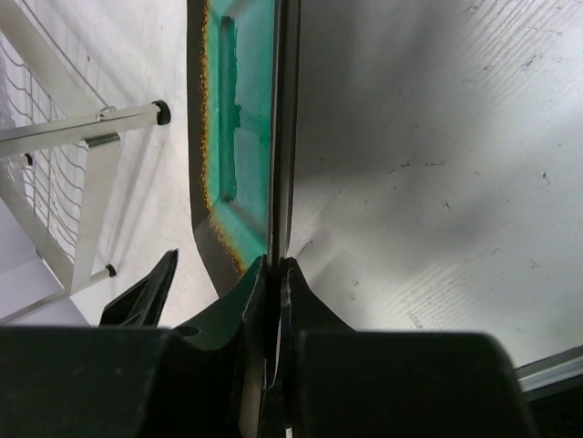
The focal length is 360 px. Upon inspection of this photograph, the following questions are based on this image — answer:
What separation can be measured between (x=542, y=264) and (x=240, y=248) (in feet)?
0.560

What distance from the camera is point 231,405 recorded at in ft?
0.193

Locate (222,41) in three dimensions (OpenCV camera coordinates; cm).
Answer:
(-4.7, -12.4, 24.1)

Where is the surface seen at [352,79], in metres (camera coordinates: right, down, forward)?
(0.037, -0.088, 0.217)

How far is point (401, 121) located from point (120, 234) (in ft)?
1.535

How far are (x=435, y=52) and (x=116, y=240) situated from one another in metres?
0.524

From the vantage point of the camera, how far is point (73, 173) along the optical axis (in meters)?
0.554

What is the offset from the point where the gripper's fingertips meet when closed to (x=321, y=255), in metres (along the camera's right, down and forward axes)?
(0.030, 0.009, 0.145)

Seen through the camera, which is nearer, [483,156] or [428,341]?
[428,341]

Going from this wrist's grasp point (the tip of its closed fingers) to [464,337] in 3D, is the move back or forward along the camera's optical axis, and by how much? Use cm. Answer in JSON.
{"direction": "back", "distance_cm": 11.6}

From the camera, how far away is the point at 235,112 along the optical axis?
240 mm

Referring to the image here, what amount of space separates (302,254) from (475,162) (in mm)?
157

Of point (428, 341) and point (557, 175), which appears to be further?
point (557, 175)

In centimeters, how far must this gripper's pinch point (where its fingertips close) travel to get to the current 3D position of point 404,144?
11.7

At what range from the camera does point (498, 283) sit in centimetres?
21.2

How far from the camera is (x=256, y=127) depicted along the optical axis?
8.68 inches

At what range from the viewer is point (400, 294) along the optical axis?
0.853ft

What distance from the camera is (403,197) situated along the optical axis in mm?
228

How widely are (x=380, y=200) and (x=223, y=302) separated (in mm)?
169

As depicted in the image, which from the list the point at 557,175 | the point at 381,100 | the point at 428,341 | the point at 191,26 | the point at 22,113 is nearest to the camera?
the point at 428,341

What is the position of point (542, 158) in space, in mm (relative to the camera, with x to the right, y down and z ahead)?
(123, -32, 173)

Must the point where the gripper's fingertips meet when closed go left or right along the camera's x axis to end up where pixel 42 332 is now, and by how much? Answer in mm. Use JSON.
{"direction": "left", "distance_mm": 17}

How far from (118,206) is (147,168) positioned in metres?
0.126

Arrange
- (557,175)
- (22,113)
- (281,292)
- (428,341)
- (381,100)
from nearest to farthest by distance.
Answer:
1. (428,341)
2. (281,292)
3. (557,175)
4. (381,100)
5. (22,113)

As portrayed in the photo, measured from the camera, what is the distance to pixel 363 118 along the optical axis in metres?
0.223

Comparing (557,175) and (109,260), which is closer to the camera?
(557,175)

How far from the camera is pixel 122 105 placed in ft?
1.281
